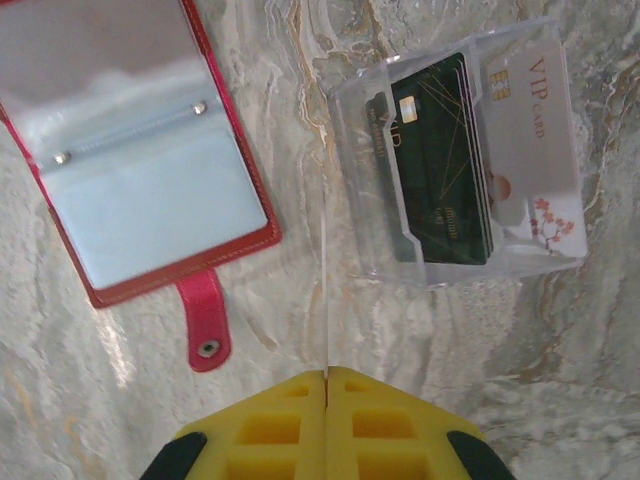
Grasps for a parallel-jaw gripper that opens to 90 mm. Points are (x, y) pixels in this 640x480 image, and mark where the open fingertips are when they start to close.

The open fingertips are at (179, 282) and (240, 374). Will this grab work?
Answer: Yes

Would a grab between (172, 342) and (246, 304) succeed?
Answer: Yes

